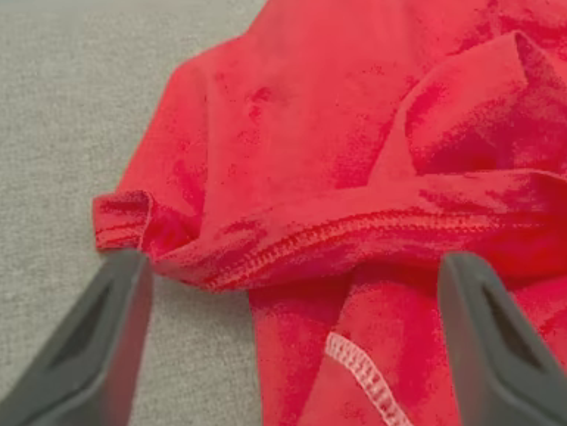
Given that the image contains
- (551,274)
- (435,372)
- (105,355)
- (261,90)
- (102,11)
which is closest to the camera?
(105,355)

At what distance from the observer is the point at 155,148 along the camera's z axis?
26.1 cm

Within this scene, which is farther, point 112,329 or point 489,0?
point 489,0

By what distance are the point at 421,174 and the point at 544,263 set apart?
44mm

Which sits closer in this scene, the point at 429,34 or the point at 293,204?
the point at 293,204

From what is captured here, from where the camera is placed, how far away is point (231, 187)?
9.12 inches

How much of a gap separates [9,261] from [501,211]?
0.528ft

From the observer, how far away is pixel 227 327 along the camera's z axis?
0.22 meters

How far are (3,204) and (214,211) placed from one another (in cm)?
9.2

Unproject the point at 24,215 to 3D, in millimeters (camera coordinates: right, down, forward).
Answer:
(-95, 1, 261)

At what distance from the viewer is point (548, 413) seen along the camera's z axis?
76 mm

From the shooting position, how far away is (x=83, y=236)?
25.2cm

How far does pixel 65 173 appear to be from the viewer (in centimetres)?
28.0

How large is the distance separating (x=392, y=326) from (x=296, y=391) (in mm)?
31

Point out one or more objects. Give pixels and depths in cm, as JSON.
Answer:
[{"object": "garment", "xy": [361, 392], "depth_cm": 17.0}]

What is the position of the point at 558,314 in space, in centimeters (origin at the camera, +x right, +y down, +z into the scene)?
(7.5, 2.8, 19.7)

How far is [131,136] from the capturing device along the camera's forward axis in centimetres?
29.7

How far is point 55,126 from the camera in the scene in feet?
1.01
